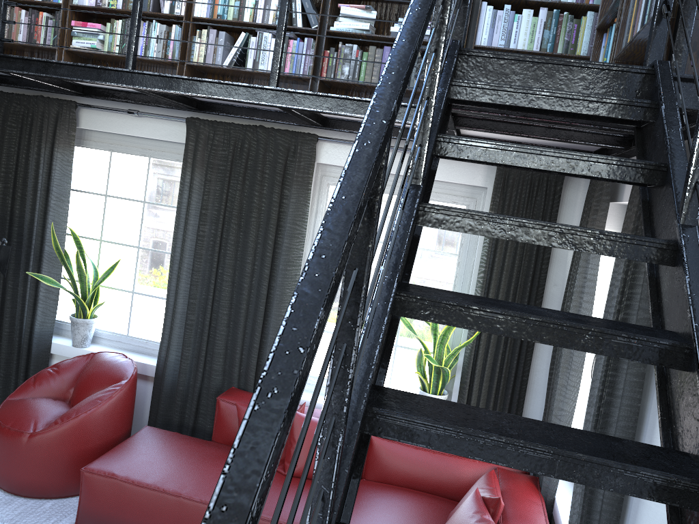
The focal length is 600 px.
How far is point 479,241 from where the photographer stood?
386 centimetres

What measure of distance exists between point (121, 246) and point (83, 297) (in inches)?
18.0

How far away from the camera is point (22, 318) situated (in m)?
4.46

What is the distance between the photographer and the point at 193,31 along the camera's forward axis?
12.9 ft

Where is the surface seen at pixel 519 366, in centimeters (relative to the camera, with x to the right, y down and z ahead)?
(105, 80, 374)

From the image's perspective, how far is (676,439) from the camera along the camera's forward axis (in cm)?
109

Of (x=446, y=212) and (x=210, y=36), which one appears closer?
(x=446, y=212)

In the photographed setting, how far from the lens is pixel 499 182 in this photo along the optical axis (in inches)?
146

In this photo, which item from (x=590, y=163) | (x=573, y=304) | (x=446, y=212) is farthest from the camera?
(x=573, y=304)

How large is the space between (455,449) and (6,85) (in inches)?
181

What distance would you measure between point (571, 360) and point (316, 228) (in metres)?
1.86

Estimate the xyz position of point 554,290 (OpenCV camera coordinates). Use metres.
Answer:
(1.28, 0.33, 3.78)

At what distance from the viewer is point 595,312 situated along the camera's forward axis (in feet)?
11.2

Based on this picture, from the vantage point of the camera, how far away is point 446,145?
4.99 feet

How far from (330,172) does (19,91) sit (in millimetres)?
2433

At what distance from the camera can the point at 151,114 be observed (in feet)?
13.8

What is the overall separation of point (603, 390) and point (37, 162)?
3989 mm

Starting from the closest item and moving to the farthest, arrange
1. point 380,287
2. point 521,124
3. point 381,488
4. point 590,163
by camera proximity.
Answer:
point 380,287, point 590,163, point 521,124, point 381,488

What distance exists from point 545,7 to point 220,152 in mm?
2231

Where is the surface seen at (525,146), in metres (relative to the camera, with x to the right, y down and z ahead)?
(0.43, -0.22, 1.47)

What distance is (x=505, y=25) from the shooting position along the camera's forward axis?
3506 millimetres

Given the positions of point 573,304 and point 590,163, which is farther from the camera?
point 573,304

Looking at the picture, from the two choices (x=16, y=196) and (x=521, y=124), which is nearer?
(x=521, y=124)
